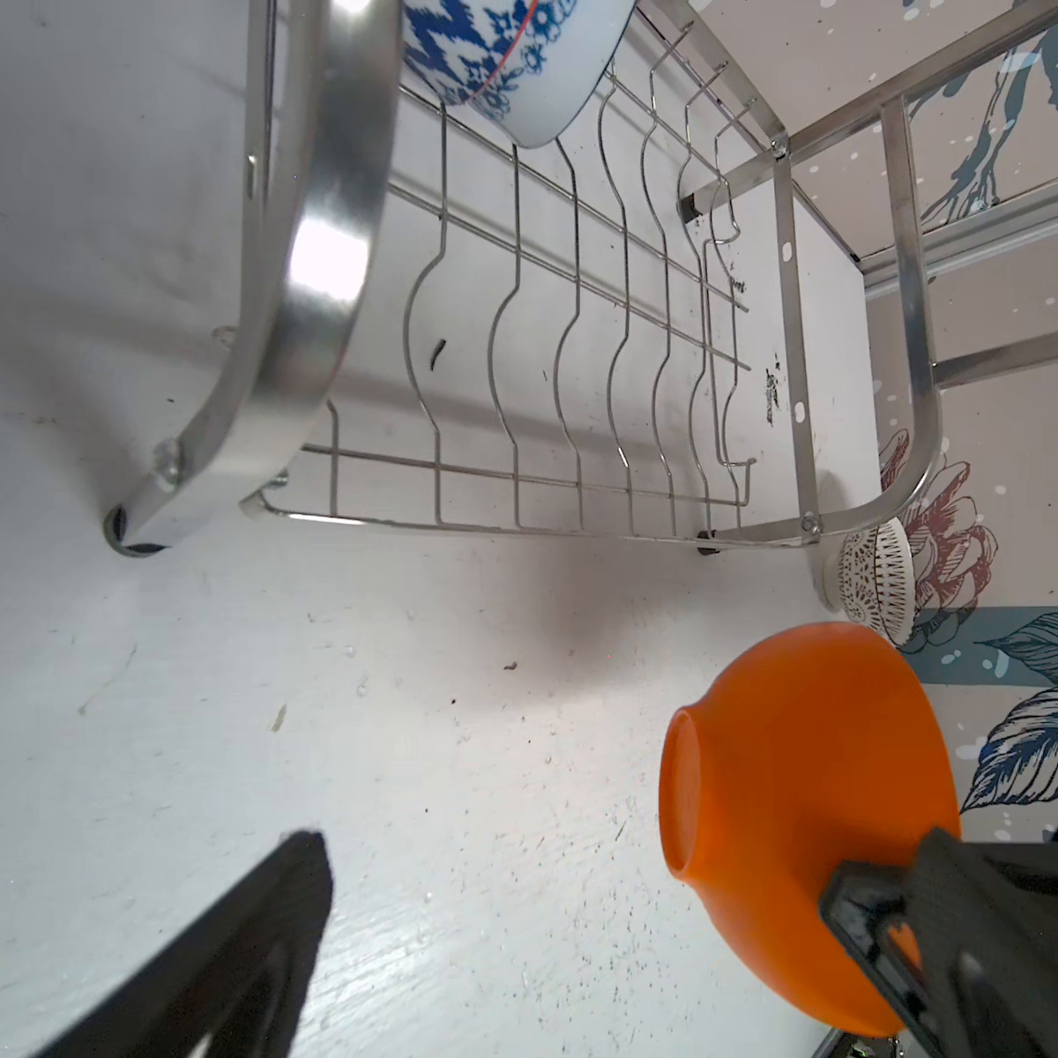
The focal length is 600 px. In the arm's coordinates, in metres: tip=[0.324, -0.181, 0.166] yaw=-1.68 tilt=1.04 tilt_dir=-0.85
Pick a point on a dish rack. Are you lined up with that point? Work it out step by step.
Dish rack: at (580, 424)
Where the gripper would land if lowered vertically: (246, 762)
Error right in the image ~ 0.141 m
Error up in the image ~ 0.146 m
Image right, in the arm's axes = (cos(yaw), sin(yaw)) = (cos(-1.68), sin(-1.68)) = (-0.109, -0.994)
Image up, in the arm's axes = (-sin(yaw), cos(yaw)) = (0.994, -0.109)
Move = error right * image right + error up * image up = 0.141 * (-0.109, -0.994) + 0.146 * (0.994, -0.109) = (0.130, -0.156) m
New position = tip + move = (0.324, -0.181) + (0.130, -0.156) = (0.454, -0.337) m
Length of the move = sqrt(0.130**2 + (-0.156)**2) = 0.203 m
Lined up (within 0.02 m)? 0.203 >= 0.02, so no
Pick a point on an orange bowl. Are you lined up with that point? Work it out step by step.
Orange bowl: at (804, 762)
Where the gripper would land if lowered vertically: (246, 762)
Error right in the image ~ 0.083 m
Error up in the image ~ 0.004 m
Image right, in the arm's axes = (cos(yaw), sin(yaw)) = (cos(-1.68), sin(-1.68)) = (-0.109, -0.994)
Image up, in the arm's axes = (-sin(yaw), cos(yaw)) = (0.994, -0.109)
Move = error right * image right + error up * image up = 0.083 * (-0.109, -0.994) + 0.004 * (0.994, -0.109) = (-0.005, -0.083) m
New position = tip + move = (0.324, -0.181) + (-0.005, -0.083) = (0.319, -0.264) m
Length of the move = sqrt((-0.005)**2 + (-0.083)**2) = 0.083 m
Lined up (within 0.02 m)? 0.083 >= 0.02, so no
